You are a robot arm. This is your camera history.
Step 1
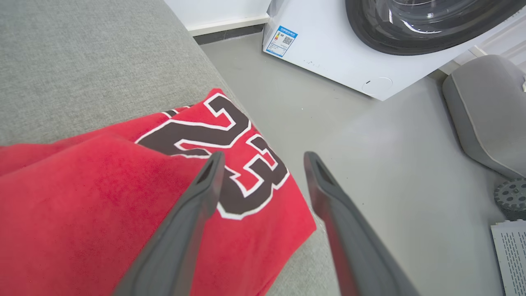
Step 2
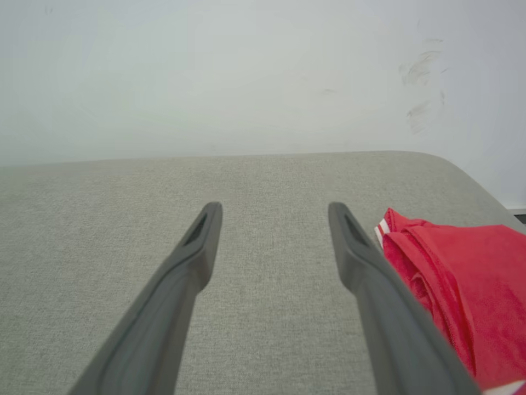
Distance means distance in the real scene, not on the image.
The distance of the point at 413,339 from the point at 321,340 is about 17.4 centimeters.
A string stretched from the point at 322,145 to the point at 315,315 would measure 48.1 centimeters.
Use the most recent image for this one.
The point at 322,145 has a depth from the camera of 64.1 centimeters.
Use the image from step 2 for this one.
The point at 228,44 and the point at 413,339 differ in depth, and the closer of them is the point at 413,339.
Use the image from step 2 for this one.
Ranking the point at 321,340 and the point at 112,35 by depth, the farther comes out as the point at 112,35.
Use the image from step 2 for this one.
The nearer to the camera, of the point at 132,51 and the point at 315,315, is the point at 315,315.
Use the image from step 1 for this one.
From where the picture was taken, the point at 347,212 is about 7.0 centimeters away.
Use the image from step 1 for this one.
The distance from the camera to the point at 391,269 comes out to 5.3 centimeters.
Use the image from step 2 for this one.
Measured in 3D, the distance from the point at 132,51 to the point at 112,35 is 4.6 centimeters.
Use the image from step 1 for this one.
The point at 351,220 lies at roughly 6.7 centimeters from the camera.
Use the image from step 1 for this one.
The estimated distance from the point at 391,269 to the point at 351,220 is 1.7 centimeters.
